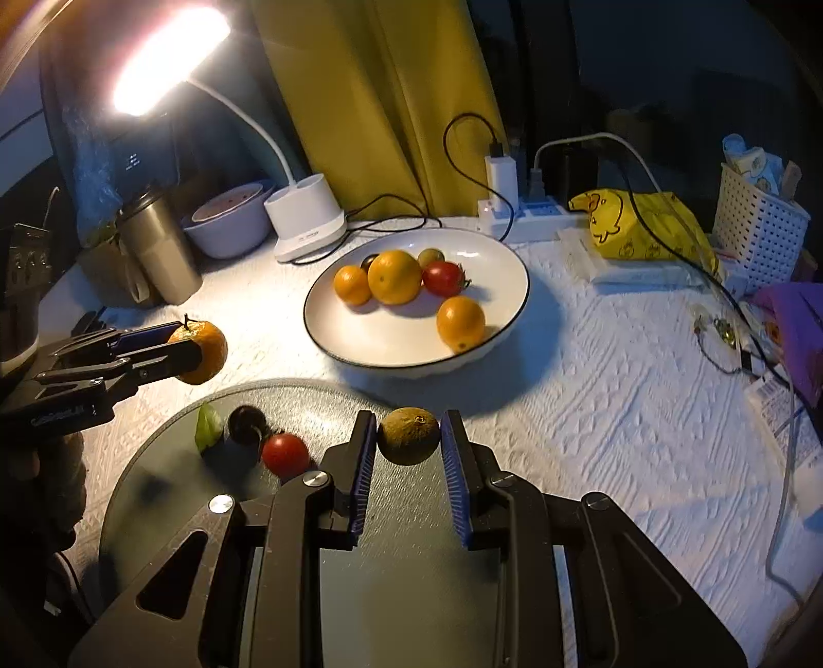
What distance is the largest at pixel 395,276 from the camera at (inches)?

9.2 in

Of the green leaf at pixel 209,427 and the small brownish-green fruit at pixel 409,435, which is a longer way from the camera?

the green leaf

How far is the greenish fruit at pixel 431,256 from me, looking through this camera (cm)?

26.6 cm

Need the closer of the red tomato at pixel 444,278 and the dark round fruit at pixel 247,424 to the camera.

the dark round fruit

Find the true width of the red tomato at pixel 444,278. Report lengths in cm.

3.6 cm

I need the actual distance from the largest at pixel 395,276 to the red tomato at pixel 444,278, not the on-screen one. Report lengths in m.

0.038 m

